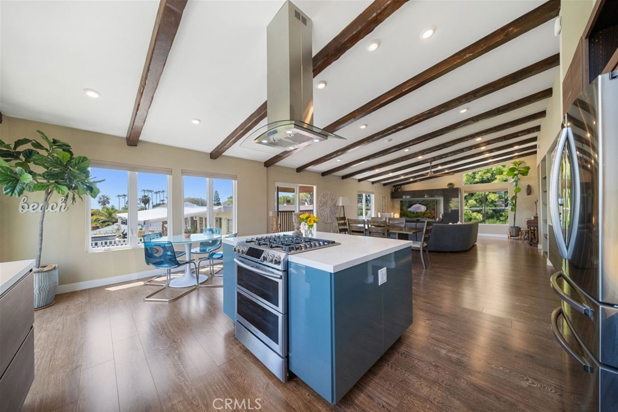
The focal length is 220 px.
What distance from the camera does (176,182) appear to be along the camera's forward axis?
435cm

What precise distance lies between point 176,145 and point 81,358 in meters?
3.50

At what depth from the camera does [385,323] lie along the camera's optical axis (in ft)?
5.71

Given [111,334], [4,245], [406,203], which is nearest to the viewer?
[111,334]

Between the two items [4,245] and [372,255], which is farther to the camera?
[4,245]

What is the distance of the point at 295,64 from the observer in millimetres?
2026

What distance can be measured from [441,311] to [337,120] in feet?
10.7

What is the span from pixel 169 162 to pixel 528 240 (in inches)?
410

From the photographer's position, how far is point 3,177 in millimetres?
2472

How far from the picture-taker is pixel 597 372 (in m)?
0.84

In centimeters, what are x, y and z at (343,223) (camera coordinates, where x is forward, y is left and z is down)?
(587, -91, 48)

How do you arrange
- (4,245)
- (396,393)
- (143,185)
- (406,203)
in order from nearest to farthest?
(396,393)
(4,245)
(143,185)
(406,203)

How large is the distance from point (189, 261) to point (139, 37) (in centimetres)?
268

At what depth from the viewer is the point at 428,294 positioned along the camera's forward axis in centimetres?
307

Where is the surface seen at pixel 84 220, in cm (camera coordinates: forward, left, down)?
(347, 353, 23)

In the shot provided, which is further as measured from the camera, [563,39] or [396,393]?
[563,39]

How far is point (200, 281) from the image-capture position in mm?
3696

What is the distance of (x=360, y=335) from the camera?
1.49 metres

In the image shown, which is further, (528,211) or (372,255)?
(528,211)

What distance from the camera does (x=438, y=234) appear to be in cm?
576

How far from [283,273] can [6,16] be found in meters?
2.93

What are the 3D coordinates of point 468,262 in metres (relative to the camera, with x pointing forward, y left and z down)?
(4.81, -3.48, 1.22)

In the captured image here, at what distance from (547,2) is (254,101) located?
3232 mm
